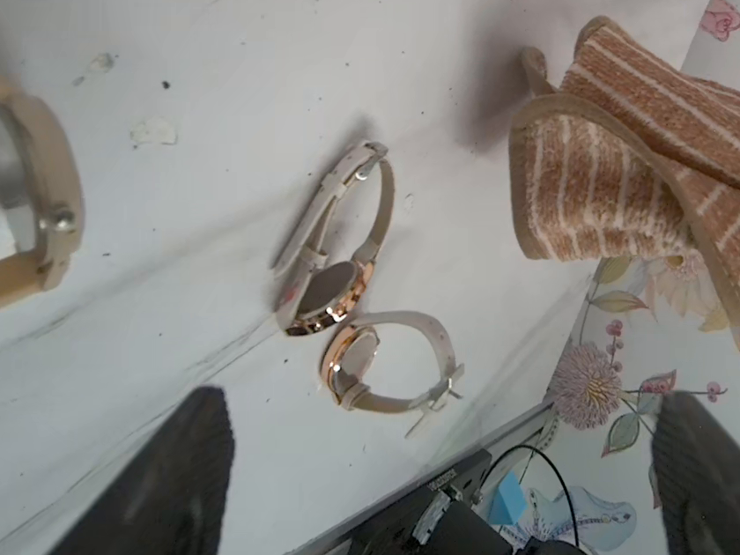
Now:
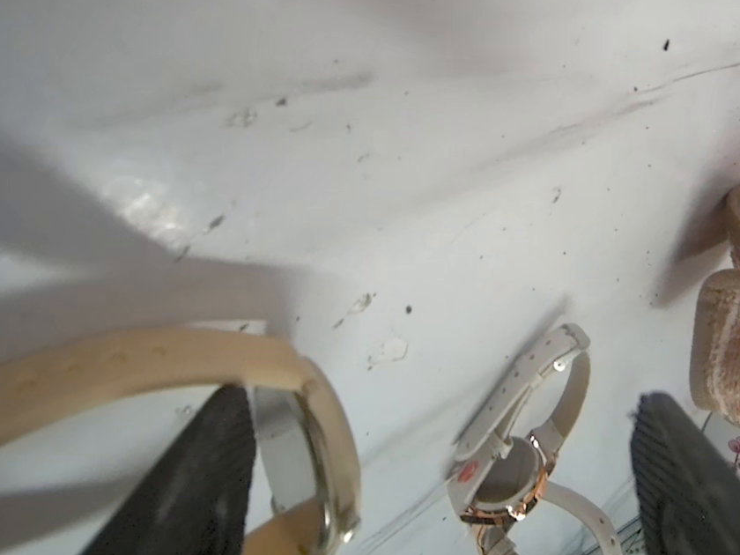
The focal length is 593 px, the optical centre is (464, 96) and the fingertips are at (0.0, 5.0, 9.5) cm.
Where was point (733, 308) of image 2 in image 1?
[538, 142]
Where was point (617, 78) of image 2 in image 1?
out of view
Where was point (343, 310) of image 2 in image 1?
[80, 66]
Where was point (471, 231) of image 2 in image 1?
[219, 1]
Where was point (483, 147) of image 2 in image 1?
out of view
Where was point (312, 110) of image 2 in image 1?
out of view
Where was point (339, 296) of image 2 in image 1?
[72, 48]
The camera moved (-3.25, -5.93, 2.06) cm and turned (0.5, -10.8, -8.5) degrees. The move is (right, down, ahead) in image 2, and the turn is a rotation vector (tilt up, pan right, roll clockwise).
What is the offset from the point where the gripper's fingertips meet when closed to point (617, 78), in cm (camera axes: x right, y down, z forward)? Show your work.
Same point in image 1: out of view, so can't triangulate
Depth ≈ 15.5 cm
Right of the camera = (x − centre x) × depth ÷ focal length = (617 − 464) × 15.5 ÷ 593 = 4.0 cm
Down from the camera = (y − centre y) × depth ÷ focal length = (78 − 96) × 15.5 ÷ 593 = -0.5 cm
From the fingertips = (right, down, depth) − fingertips = (4.0, -0.5, 15.5) − (0.0, 5.0, 9.5) = (4.0, -5.5, 6.0) cm
Would the fingertips close on that exact spot? no
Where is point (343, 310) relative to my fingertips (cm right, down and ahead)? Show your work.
Same point in image 1: (80, 66)
Lens distortion: small
Without the rotation = (80, 66) rotated by (-0.5, 10.8, 8.5) degrees = (230, 30)
Shift in y = 30 − 310 = -280 px
Pixels from centre = 30 − 96 = -66 px
Depth = (focal length × move down − pixels from centre × move ahead) ÷ shift = (593 × (-5.93) − (-66) × 2.06) ÷ (-280) = (-3516.49 − (-135.96)) ÷ (-280) = -3380.53 ÷ (-280) = 12.1 cm
Right of the camera ≈ -2.5 cm
Down from the camera ≈ 4.1 cm
From the fingertips = (right, down, depth) − fingertips = (-2.5, 4.1, 12.1) − (0.0, 5.0, 9.5) = (-2.5, -0.9, 2.6) cm
Would the fingertips close on that exact spot? no
